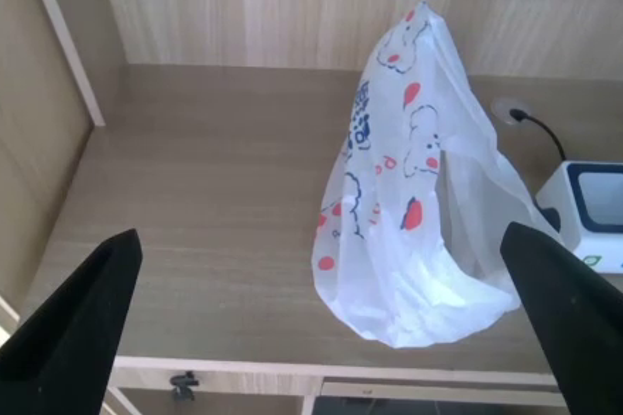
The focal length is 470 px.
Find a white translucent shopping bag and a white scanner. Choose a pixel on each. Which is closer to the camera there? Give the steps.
White translucent shopping bag: pixel (418, 197), depth ~ 40.5 cm
White scanner: pixel (609, 211), depth ~ 49.9 cm
Comparison: 40.5 < 49.9
Closer: white translucent shopping bag
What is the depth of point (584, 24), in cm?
64.1
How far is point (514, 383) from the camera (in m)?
0.468
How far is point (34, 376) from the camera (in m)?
0.084
